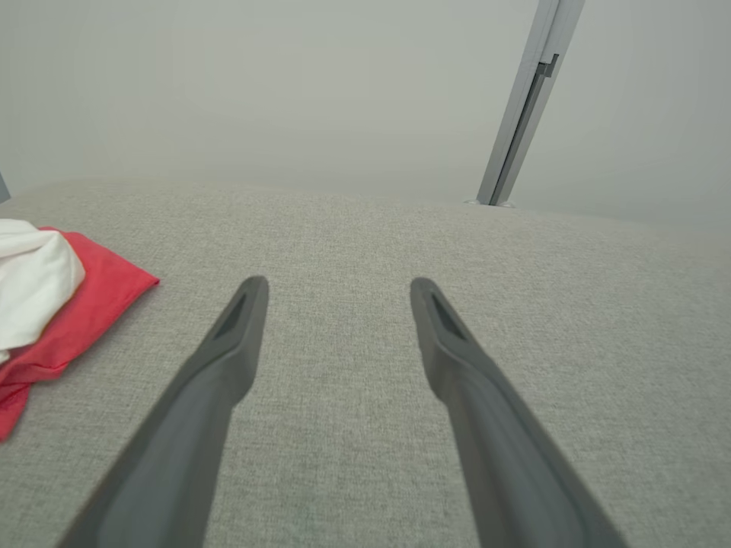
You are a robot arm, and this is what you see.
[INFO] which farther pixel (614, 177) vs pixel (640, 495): pixel (614, 177)
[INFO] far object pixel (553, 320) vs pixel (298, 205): pixel (298, 205)
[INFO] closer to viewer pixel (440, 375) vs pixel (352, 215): pixel (440, 375)
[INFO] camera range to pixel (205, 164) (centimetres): 67.1
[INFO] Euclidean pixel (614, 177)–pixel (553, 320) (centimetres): 59.3
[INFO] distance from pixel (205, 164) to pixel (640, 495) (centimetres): 72.0
